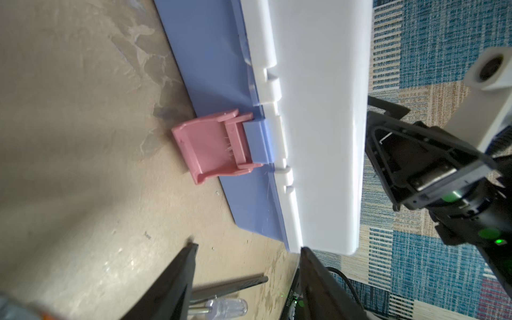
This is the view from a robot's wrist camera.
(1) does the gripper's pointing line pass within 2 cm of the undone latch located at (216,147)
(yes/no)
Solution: no
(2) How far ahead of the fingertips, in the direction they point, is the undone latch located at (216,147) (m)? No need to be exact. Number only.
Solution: 0.06
